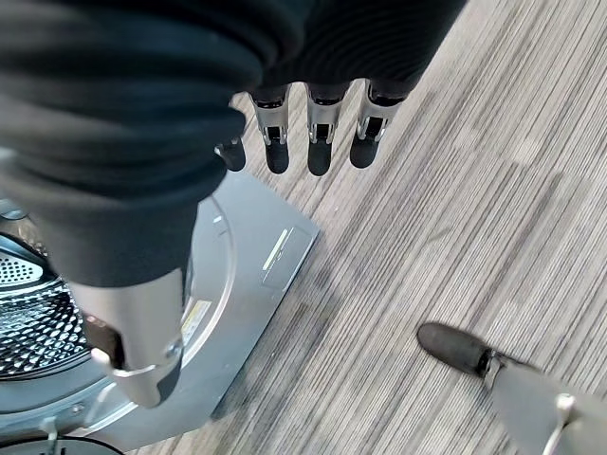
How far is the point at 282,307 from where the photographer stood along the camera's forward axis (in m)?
0.666

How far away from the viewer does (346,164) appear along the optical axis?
74.0cm

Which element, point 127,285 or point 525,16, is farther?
point 525,16

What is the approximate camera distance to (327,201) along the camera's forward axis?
73.9cm

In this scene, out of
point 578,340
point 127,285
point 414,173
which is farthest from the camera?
point 414,173

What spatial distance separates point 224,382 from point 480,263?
54.3cm

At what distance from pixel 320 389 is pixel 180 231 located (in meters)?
0.651

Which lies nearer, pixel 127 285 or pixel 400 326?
pixel 127 285

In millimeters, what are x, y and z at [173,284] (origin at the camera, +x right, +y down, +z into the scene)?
(-27, 10, 70)

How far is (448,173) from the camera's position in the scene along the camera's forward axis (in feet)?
2.040

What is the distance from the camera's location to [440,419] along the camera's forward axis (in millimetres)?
527

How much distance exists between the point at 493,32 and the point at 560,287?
55.6cm

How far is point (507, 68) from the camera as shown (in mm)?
620

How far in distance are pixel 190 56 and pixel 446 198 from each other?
66.4 centimetres

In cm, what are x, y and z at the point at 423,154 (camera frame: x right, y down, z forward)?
(29.6, -19.1, 65.5)

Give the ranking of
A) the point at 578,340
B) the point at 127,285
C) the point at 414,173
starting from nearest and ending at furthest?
the point at 127,285 < the point at 578,340 < the point at 414,173

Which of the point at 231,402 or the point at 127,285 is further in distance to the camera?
the point at 231,402

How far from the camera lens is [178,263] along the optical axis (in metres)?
0.068

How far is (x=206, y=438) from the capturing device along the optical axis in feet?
2.406

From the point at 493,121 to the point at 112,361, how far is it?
29.80 inches

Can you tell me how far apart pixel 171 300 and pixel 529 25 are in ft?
2.960

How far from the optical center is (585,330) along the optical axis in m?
0.475

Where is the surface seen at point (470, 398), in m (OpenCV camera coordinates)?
(0.316, 0.272, 0.517)
